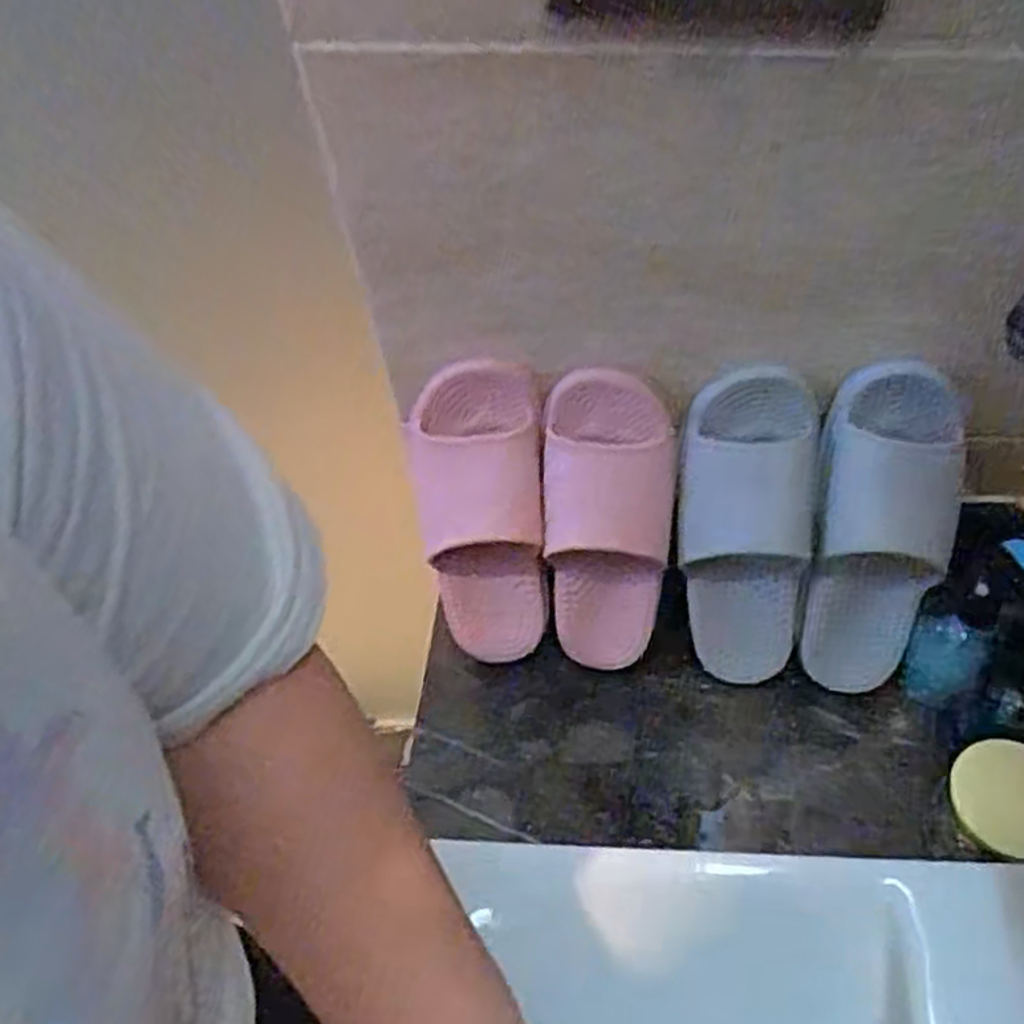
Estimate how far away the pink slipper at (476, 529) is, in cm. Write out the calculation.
Edge pixels: (474, 358), (486, 663)
Physical span across the view ≈ 24.1 cm
Span in the image = sqrt((486 - 474)^2 + (663 - 358)^2) = 305 px
Focal length ≈ 880 px
Distance from the camera = focal length * physical span / span in the image = 880 * 24.1 / 305 = 69.5 cm
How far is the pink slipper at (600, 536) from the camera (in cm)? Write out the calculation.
Edge pixels: (608, 369), (608, 671)
Physical span across the view ≈ 23.7 cm
Span in the image = 671 - 369 = 302 px
Distance from the camera = focal length * physical span / span in the image = 880 * 23.7 / 302 = 69.1 cm
